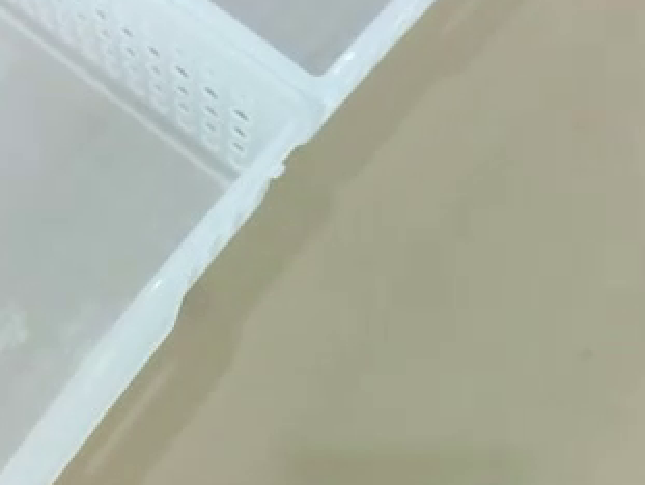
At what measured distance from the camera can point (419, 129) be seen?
28.6cm

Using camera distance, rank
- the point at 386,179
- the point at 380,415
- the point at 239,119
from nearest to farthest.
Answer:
the point at 239,119 → the point at 380,415 → the point at 386,179

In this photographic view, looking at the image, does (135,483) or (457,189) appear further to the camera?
(457,189)

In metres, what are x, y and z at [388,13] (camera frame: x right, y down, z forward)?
(0.019, -0.068, 0.216)

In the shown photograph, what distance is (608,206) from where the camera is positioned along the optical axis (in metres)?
0.285

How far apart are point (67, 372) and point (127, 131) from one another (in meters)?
0.090

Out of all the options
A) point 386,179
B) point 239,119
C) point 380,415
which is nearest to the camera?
point 239,119

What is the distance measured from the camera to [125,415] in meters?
0.251

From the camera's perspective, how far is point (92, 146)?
10.69 inches

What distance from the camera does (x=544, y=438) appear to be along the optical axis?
261mm

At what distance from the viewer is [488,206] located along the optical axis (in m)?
0.281

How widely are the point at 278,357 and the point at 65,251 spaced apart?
8.6 centimetres

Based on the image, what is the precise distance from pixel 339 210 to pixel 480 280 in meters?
0.058

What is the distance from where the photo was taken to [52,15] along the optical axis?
0.867ft

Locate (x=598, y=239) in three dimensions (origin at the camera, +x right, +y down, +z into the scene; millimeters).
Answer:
(108, -3, 281)

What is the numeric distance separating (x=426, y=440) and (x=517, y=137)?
4.83 inches

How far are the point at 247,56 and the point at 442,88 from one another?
0.107 m

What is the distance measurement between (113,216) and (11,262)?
41 millimetres

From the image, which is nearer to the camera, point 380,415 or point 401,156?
point 380,415

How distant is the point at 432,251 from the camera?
0.901 ft

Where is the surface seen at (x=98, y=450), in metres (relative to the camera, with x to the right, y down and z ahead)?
(-0.079, 0.071, 0.248)

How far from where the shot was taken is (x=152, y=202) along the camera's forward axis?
0.268 metres

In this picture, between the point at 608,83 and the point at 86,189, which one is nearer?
the point at 86,189
